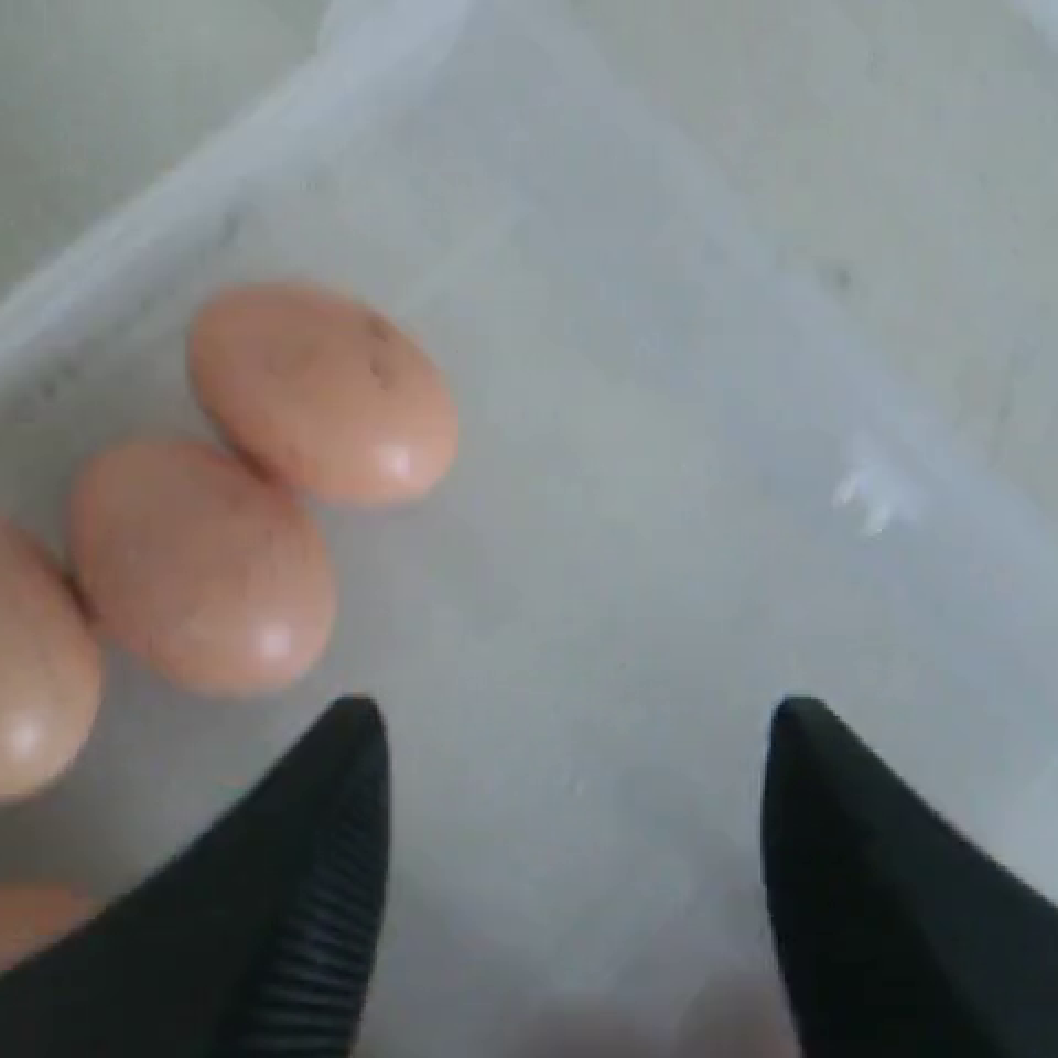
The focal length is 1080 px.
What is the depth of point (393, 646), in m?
0.256
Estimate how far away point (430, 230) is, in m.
0.273
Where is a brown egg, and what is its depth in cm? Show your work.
Pixel: (314, 384)
Opposite edges: (212, 300), (432, 483)
Size in pixels = √((432 − 212)² + (483 − 300)²) = 286 px
True size ≈ 5.6 cm
Depth = focal length × true size / size in pixels = 1080 × 5.6 / 286 = 21.1 cm
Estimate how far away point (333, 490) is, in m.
0.210
